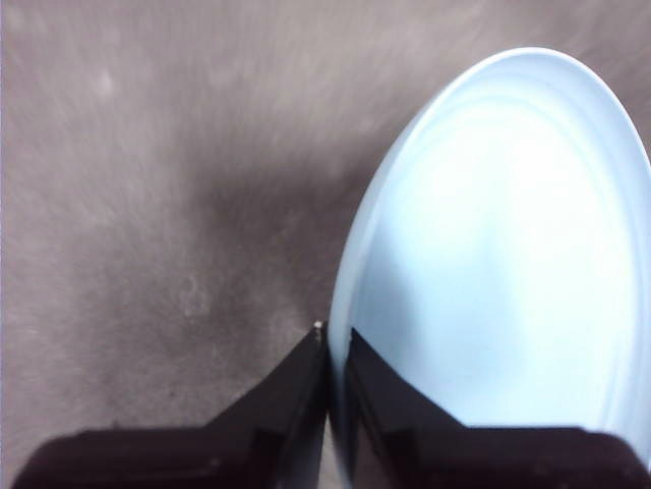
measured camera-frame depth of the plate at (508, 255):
189 mm.
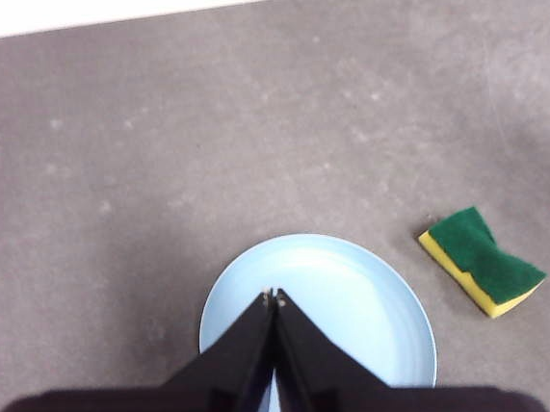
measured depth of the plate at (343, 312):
412 mm.
